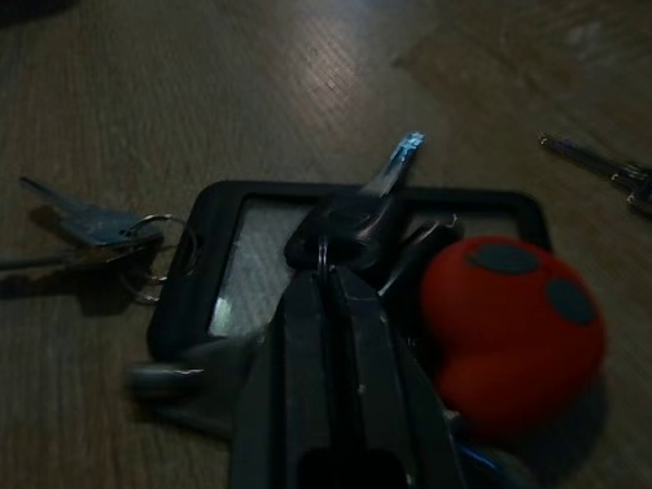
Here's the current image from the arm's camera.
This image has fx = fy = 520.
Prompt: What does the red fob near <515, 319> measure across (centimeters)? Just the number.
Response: 3.6

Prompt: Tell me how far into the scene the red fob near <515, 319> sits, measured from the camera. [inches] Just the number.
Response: 4.3

